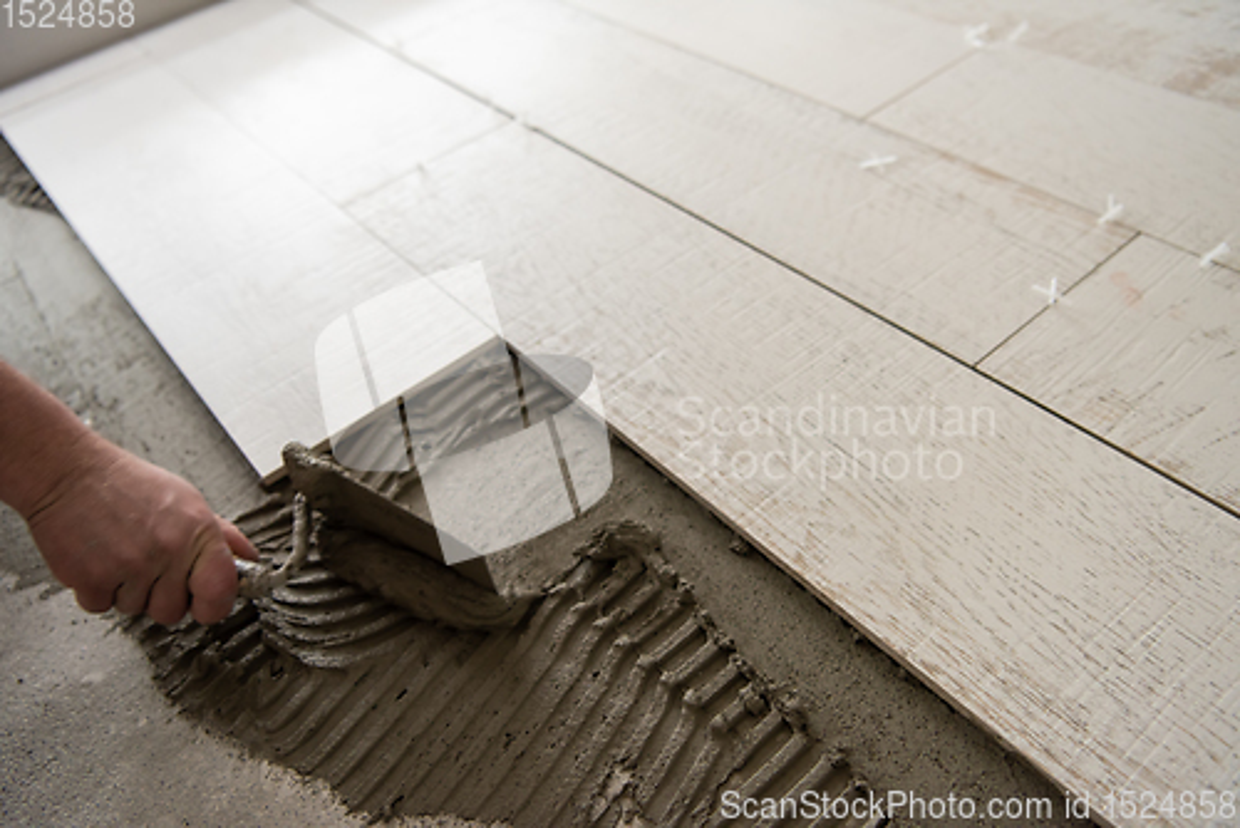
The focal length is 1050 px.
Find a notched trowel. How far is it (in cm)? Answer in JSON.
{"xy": [383, 551], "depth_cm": 96.3}
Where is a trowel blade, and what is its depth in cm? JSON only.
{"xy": [370, 511], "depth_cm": 94.0}
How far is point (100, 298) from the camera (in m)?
1.381
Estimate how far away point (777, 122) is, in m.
1.423
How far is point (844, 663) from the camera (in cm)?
90.5
